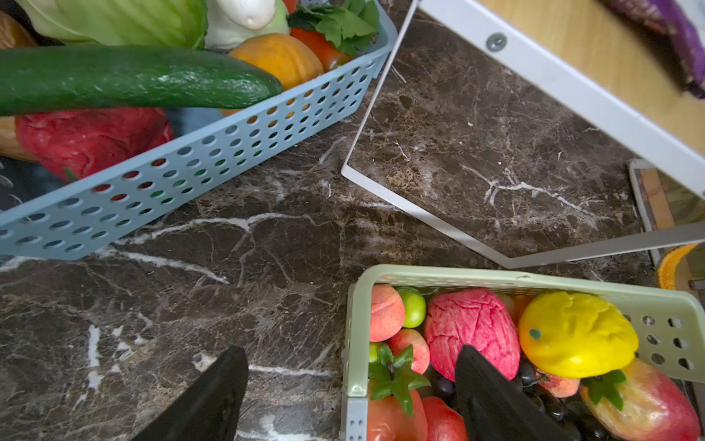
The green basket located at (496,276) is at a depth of 16 centimeters.
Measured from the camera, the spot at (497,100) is 32 centimeters away.
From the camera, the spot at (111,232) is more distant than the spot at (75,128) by 3 centimeters.
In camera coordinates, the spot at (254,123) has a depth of 17 centimeters.
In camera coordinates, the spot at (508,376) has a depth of 17 centimeters.
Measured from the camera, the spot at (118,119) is 16 centimeters away.
